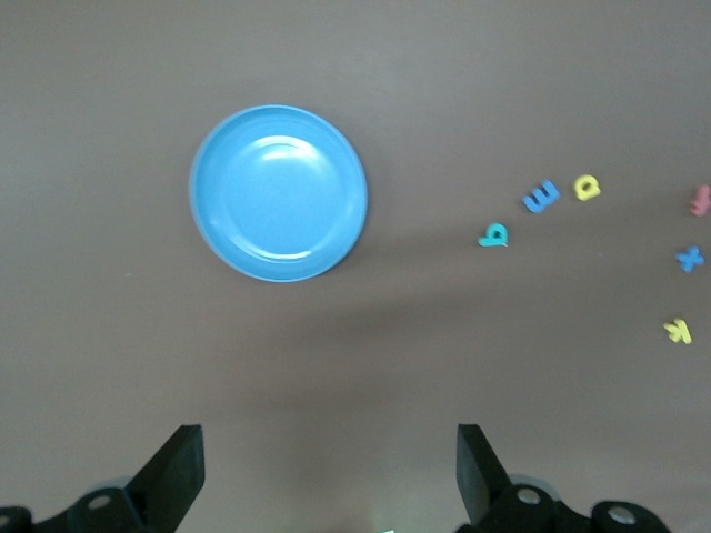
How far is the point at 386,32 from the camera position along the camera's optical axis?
45.8cm

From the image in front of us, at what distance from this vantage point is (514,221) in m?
0.51

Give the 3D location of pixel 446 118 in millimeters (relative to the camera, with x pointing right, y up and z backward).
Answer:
(97, 171, -480)

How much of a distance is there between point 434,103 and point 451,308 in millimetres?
243

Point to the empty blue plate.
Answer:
[279, 192]

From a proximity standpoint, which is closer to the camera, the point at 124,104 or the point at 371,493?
the point at 124,104

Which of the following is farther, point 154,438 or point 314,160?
point 154,438

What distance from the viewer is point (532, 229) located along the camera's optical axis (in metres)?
0.51

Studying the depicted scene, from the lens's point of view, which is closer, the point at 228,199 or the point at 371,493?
the point at 228,199

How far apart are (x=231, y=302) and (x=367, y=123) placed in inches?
10.75

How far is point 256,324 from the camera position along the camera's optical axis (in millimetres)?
550

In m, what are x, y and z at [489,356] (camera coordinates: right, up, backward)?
(0.169, -0.111, -0.557)

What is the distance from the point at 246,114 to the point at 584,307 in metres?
0.46

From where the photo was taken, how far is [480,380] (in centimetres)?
56.5

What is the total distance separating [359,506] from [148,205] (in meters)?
0.50

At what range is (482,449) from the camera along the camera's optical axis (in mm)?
129

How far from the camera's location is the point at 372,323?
1.795 ft

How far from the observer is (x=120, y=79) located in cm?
47.5
